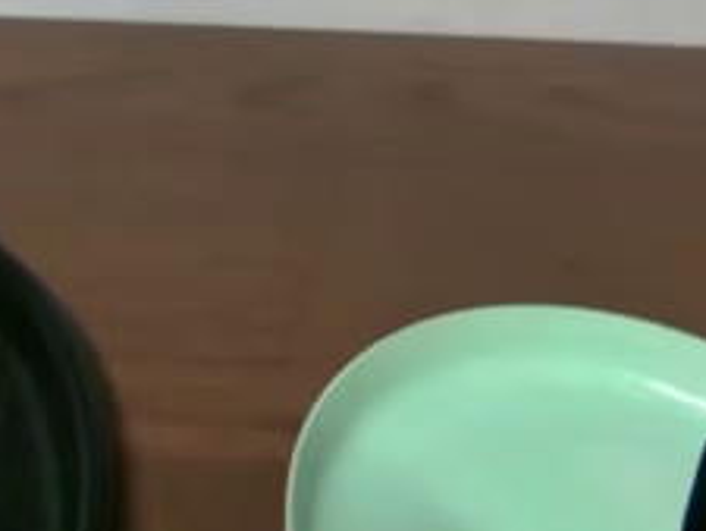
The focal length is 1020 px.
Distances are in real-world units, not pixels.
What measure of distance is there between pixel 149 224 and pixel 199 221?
22 millimetres

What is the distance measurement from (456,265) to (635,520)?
0.456ft

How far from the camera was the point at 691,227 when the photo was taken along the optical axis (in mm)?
481

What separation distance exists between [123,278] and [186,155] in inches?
4.08

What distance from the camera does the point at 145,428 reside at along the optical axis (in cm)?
34.1

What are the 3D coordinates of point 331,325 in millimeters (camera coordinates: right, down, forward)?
(-10, 22, 396)

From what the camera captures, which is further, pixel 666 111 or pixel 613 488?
pixel 666 111

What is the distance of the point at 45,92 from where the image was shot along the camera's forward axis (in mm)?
529

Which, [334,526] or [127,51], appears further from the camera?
[127,51]

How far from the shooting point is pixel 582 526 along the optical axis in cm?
32.0

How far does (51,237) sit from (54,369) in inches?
3.92

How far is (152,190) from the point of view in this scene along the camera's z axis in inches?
18.09

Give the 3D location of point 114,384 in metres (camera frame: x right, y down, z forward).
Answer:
(-0.084, 0.042, 0.356)

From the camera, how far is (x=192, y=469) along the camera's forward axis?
0.329 meters

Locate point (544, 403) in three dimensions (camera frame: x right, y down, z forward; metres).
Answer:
(0.059, 0.043, 0.350)

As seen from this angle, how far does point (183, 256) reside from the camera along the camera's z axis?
0.421 metres

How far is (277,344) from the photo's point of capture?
384 millimetres

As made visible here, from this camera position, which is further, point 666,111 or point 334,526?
point 666,111

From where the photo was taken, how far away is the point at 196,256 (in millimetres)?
422

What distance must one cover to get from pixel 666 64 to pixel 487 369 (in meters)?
0.342

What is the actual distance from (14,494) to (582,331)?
0.623 ft
